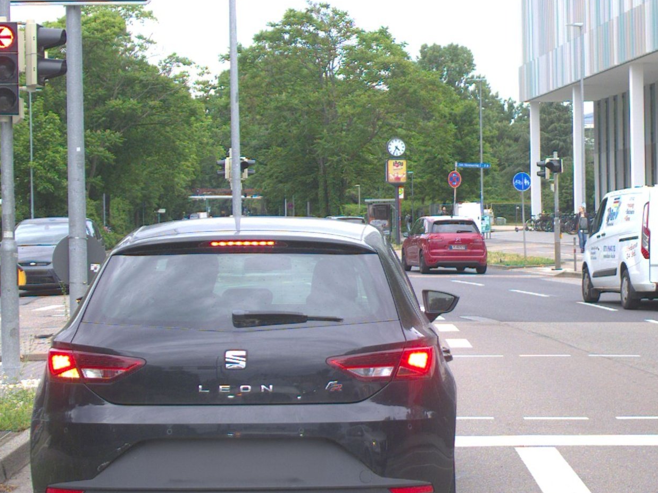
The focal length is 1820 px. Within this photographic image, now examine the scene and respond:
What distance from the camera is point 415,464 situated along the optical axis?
6.94m

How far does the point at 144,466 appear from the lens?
22.5 ft

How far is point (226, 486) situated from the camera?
22.1 ft

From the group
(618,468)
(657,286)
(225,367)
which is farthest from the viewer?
(657,286)

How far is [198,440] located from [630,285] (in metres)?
23.7

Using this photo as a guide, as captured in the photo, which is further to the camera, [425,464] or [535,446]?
[535,446]

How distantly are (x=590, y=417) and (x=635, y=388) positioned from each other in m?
2.18

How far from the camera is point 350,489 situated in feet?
23.1

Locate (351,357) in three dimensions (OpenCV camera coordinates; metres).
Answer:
(0.09, 0.43, 7.11)

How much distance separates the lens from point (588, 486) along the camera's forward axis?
9797 mm

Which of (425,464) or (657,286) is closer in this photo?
(425,464)

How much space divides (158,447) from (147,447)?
0.35 ft

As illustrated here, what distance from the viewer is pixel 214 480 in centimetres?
690

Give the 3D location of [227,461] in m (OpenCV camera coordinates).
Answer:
(-0.38, 0.81, 6.89)

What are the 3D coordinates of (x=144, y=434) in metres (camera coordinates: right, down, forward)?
(-0.69, 0.70, 6.86)

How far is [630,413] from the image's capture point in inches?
531

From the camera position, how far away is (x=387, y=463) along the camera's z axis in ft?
22.6

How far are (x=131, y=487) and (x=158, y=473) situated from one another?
0.11 metres

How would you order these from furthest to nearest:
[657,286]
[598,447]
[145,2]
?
1. [657,286]
2. [145,2]
3. [598,447]

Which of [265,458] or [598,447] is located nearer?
[265,458]

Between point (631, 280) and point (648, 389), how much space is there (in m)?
14.9

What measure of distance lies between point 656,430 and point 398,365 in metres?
5.77

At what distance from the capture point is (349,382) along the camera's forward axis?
22.8 feet
